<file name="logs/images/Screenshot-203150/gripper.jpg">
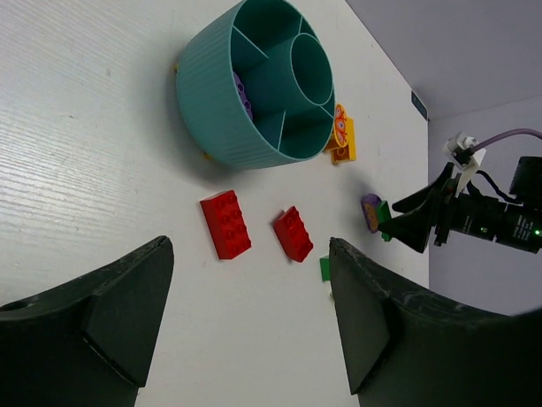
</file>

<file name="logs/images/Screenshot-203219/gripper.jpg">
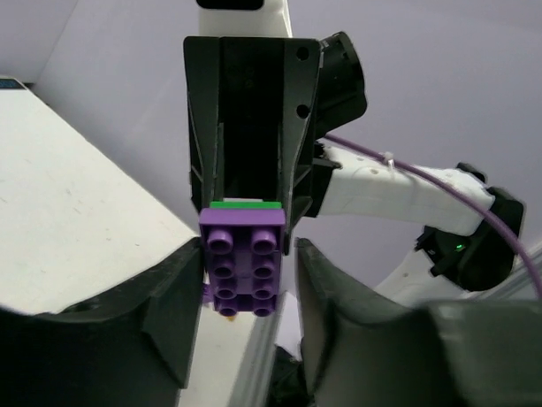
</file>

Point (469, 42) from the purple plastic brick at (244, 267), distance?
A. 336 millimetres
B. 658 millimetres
B

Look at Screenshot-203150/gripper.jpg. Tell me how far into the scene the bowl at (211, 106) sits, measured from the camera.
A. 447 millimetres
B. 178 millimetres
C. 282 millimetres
C

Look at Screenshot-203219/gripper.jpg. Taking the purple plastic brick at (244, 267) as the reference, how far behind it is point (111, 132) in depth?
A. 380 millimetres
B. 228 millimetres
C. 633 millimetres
C

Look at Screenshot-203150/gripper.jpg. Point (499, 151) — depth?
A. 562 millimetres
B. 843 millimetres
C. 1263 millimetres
B

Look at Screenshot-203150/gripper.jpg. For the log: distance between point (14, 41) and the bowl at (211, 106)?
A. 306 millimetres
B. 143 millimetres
B

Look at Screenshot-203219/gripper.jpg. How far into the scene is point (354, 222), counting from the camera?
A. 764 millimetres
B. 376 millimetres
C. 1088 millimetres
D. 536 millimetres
A

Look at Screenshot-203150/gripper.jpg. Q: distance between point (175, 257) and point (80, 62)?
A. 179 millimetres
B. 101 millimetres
A

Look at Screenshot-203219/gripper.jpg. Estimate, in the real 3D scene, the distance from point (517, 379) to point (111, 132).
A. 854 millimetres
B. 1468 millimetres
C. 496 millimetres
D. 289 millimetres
A

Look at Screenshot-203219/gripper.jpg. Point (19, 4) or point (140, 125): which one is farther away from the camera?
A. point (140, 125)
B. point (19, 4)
A

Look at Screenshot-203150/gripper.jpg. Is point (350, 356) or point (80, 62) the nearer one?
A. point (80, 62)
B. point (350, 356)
B

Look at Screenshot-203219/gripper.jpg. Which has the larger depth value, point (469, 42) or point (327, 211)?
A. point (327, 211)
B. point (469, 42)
B

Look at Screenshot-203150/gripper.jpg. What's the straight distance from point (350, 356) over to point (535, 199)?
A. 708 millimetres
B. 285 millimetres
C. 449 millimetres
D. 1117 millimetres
C

